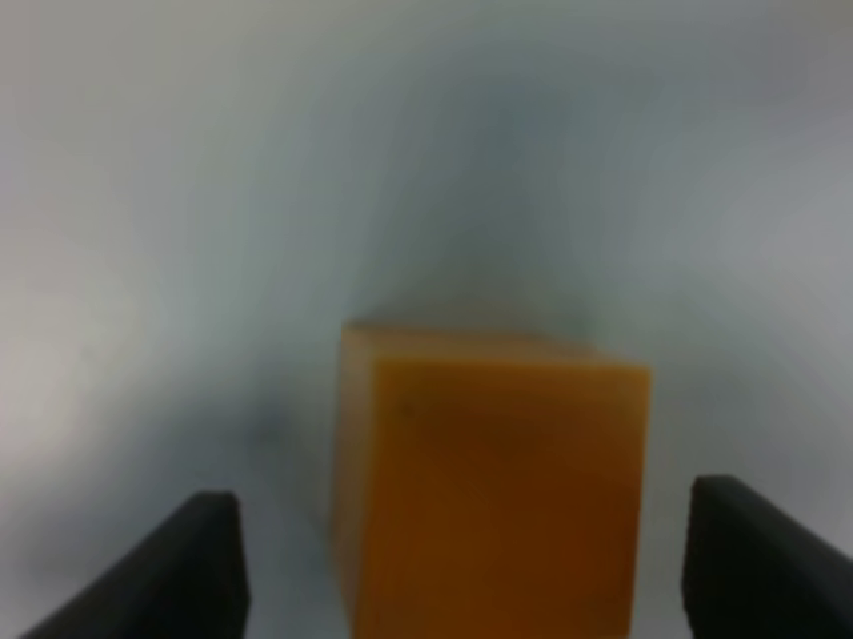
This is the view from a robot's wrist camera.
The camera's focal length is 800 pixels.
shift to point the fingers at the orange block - Right: 0.4 cm, up: 2.2 cm
